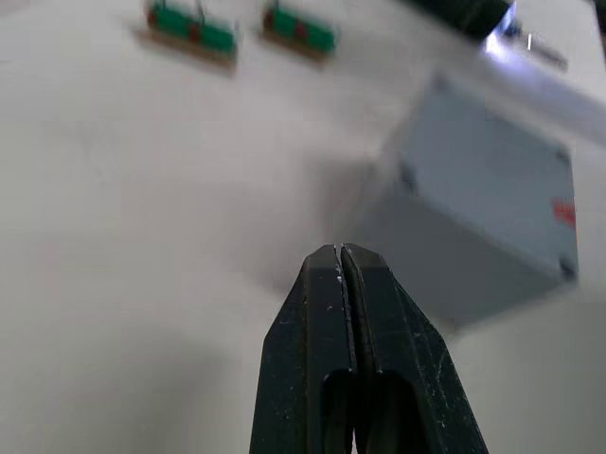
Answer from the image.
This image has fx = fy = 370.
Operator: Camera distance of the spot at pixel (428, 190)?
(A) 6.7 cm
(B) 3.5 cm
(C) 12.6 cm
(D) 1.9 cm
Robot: C
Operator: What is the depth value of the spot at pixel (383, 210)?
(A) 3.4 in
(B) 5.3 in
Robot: B
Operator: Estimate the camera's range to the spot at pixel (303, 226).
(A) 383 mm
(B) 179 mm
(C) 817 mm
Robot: B
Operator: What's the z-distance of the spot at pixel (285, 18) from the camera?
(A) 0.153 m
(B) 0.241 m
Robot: B
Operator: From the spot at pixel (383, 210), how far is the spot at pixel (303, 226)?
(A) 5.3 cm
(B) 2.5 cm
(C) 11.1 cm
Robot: A
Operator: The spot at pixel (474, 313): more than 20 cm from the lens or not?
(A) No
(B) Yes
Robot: A
